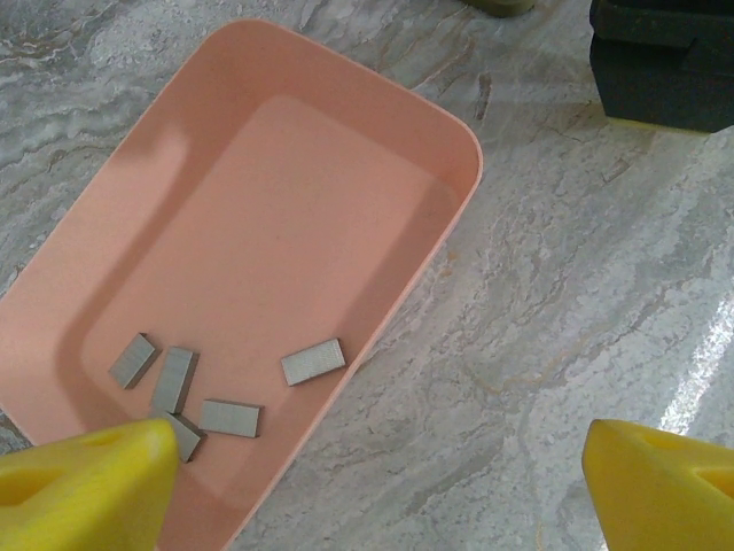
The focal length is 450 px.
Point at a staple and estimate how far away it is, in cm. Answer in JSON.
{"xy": [139, 355], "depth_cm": 20.0}
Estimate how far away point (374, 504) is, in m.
0.177
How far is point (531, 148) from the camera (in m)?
0.198
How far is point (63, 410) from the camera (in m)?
0.180
